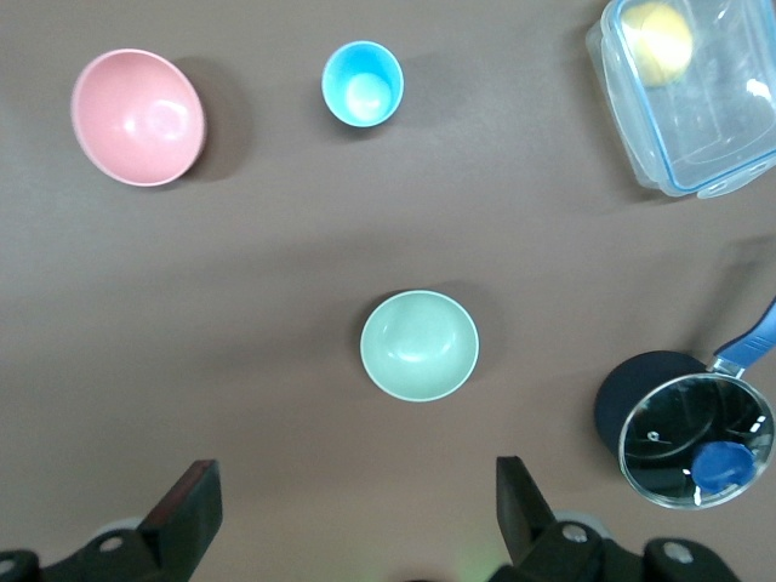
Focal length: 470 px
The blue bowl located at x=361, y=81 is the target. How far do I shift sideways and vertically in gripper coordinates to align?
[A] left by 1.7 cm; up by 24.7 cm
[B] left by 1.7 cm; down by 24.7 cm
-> [A] left by 1.7 cm; up by 24.7 cm
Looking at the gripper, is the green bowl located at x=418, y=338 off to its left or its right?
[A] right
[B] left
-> [A] right
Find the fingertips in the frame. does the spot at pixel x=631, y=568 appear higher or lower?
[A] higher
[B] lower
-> [B] lower
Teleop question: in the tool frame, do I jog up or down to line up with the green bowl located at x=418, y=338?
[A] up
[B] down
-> [B] down
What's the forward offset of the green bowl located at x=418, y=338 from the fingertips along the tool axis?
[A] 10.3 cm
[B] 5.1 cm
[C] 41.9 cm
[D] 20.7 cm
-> [C] 41.9 cm
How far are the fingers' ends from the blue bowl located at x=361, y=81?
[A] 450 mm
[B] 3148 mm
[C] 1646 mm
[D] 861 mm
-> [A] 450 mm
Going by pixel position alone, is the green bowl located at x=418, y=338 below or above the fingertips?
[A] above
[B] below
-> [A] above
